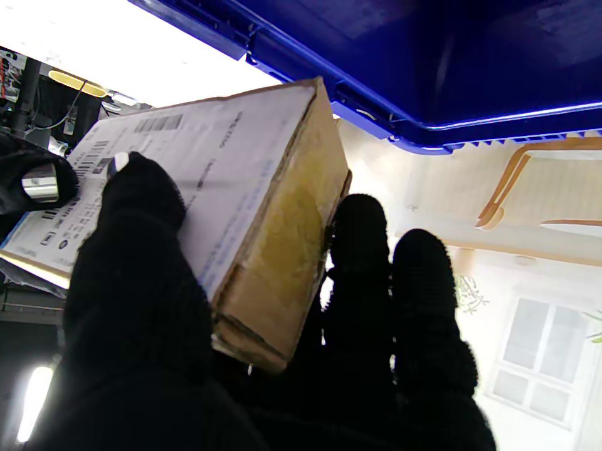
[INFO] further back: the surface at (499, 235) or the surface at (471, 376): the surface at (499, 235)
[INFO] the surface at (486, 257) → the surface at (499, 235) length: 4 centimeters
[INFO] the surface at (486, 257) to the surface at (152, 173) depth separation: 49 centimeters
[INFO] Euclidean distance the surface at (152, 173) to the surface at (471, 376): 11 centimeters
